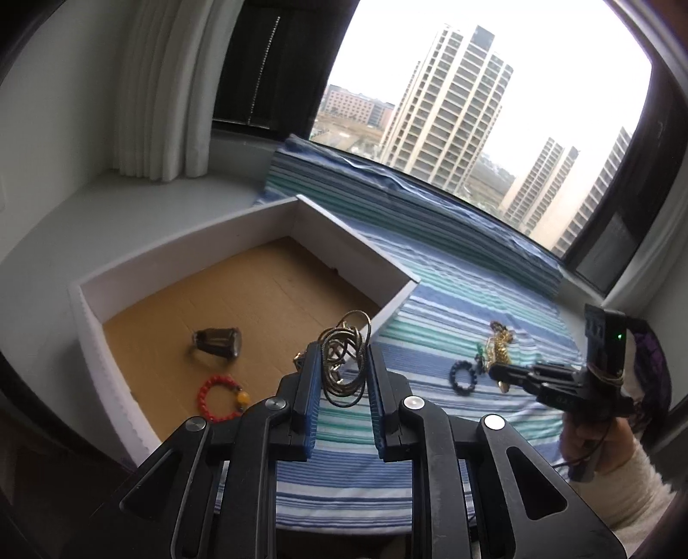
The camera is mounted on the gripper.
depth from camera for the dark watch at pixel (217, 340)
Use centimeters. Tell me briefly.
The z-distance from the camera to the dark watch at pixel (217, 340) is 33.5 cm.

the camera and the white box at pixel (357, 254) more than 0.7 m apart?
no

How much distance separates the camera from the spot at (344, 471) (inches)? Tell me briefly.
Looking through the camera, the spot at (344, 471) is about 11.3 in away.

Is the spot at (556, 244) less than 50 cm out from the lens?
no

